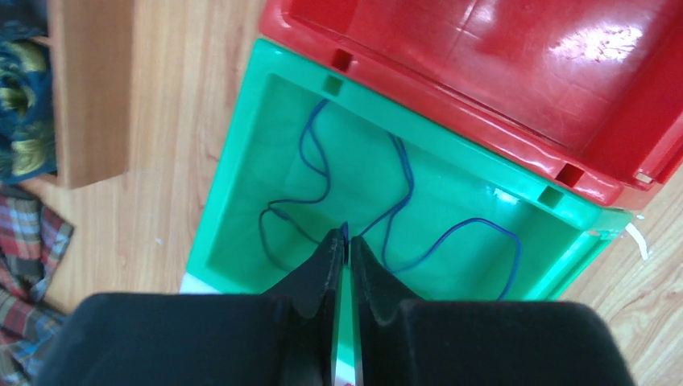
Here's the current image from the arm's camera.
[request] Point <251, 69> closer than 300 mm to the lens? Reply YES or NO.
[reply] YES
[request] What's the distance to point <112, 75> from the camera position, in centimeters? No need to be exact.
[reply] 22 cm
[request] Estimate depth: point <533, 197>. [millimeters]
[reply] 124 mm
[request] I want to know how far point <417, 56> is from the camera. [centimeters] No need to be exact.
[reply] 19 cm
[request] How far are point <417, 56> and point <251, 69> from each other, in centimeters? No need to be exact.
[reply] 10 cm
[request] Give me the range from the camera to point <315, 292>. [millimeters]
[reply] 83 mm
